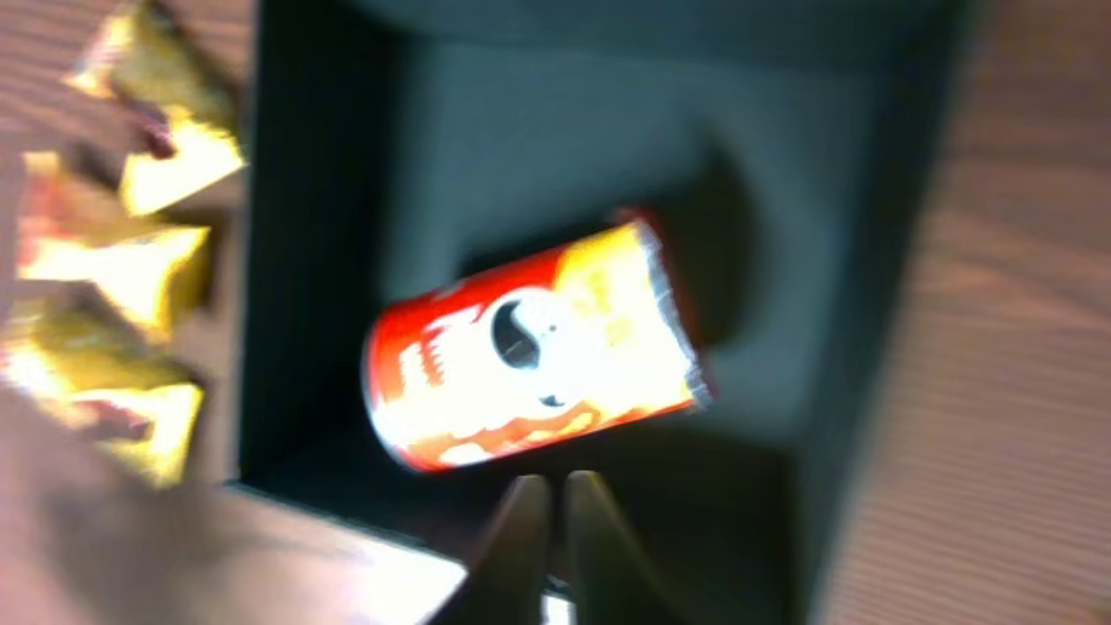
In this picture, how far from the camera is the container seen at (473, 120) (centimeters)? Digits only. 23.7
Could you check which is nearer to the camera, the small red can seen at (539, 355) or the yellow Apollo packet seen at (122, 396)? small red can
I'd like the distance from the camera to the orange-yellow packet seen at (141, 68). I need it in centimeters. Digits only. 25.0
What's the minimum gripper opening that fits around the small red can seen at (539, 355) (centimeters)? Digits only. 5.7
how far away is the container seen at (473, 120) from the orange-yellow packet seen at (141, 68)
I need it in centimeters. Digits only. 15.4
